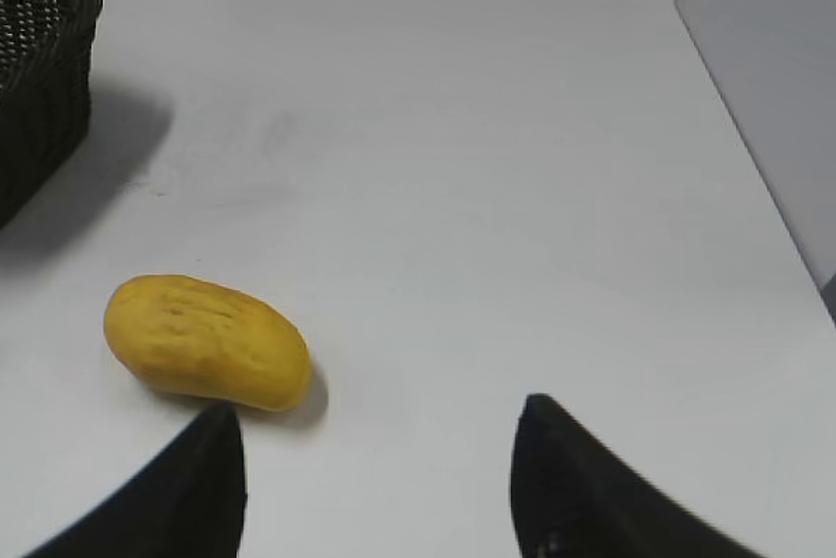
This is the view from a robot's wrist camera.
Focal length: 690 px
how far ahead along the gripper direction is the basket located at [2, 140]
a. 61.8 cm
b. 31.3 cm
b
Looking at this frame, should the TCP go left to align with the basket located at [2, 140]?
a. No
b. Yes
b
